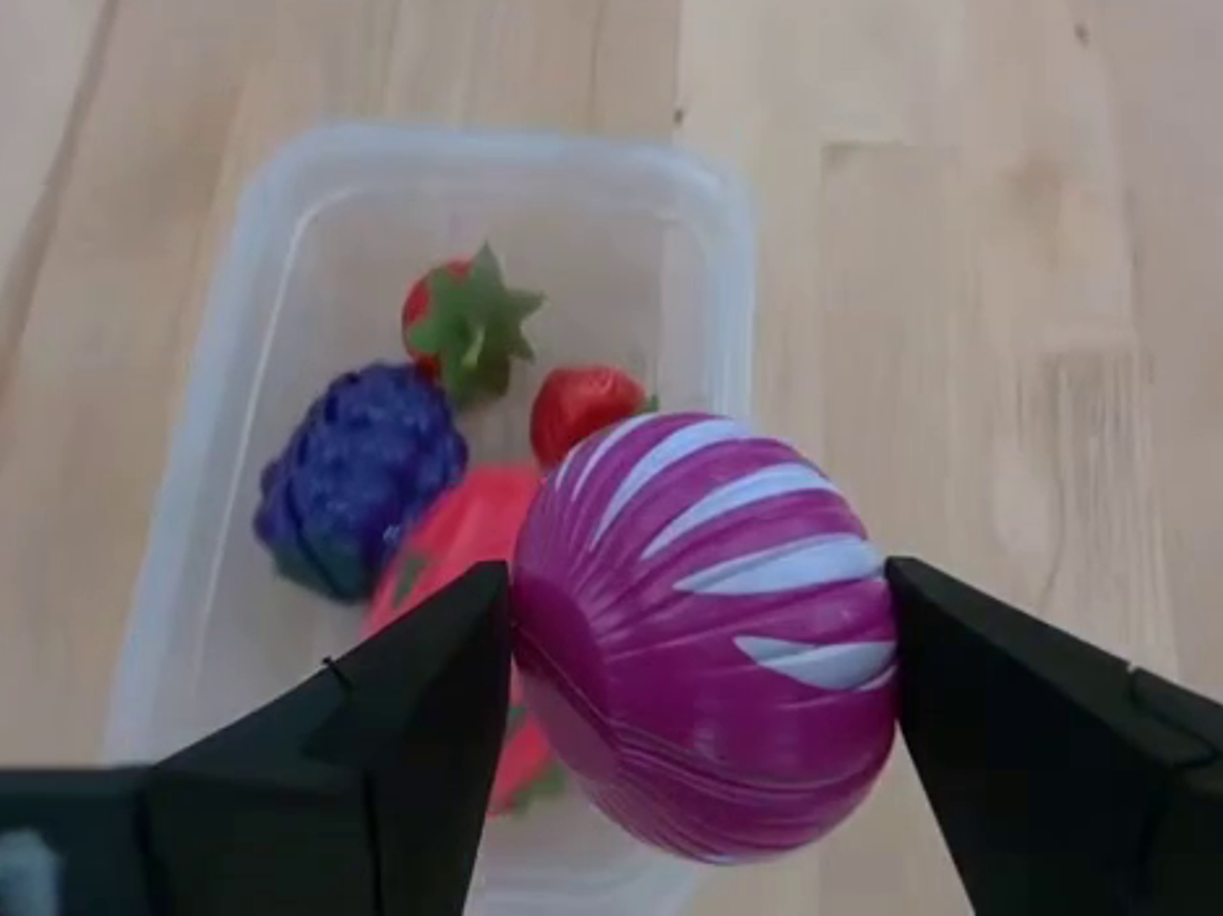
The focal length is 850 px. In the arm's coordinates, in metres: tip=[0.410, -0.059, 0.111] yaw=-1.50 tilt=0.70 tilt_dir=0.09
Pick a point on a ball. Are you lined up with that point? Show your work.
Ball: pixel (702, 635)
Where the gripper would land if lowered vertically: (691, 595)
Offset right in the picture ≈ -0.001 m
Offset up in the picture ≈ -0.008 m
Picture right, in the arm's axes = (cos(yaw), sin(yaw)) = (cos(-1.50), sin(-1.50)) = (0.071, -0.997)
Picture up, in the arm's axes = (-sin(yaw), cos(yaw)) = (0.997, 0.071)
Move = offset right · picture right + offset up · picture up = -0.001 · (0.071, -0.997) + (-0.008) · (0.997, 0.071) = (-0.008, 0.000) m
Target = tip + move = (0.410, -0.059) + (-0.008, 0.000) = (0.402, -0.059) m
Distance to move = √((-0.008)² + 0.000²) = 0.008 m
Lined up (within 0.02 m)? 0.008 < 0.02, so yes
